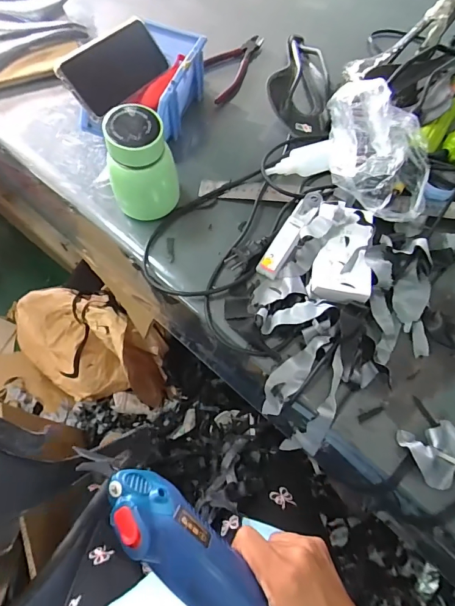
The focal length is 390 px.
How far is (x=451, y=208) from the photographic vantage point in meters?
0.53

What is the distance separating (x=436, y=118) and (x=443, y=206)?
0.13 m

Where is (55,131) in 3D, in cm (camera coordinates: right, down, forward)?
(-25.1, -25.0, 57.6)

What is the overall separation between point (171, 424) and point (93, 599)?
1.776ft

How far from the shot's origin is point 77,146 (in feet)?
1.86

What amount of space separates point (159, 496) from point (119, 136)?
344 millimetres

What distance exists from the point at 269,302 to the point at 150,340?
2.090 ft

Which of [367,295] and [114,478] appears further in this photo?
[367,295]

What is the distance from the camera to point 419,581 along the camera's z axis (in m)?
0.94

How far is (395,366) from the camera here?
444mm

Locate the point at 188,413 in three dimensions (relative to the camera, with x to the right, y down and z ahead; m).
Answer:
(-0.101, 0.287, 1.024)

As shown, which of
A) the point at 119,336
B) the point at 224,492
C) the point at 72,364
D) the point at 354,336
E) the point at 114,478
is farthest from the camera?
the point at 72,364

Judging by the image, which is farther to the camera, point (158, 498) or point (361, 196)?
point (361, 196)

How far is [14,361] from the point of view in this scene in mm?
1262

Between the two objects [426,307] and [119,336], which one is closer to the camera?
[426,307]

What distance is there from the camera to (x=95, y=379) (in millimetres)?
1118

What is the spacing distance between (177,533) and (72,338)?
2.945 feet

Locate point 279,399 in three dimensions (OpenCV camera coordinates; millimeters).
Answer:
(56, 104, 429)

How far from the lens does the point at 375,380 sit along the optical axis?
1.429 ft

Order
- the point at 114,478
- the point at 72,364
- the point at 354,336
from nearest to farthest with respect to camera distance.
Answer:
the point at 114,478, the point at 354,336, the point at 72,364

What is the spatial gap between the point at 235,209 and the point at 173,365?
24.39 inches

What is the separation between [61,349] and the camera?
3.590 ft

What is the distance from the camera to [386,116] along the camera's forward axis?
0.43 meters
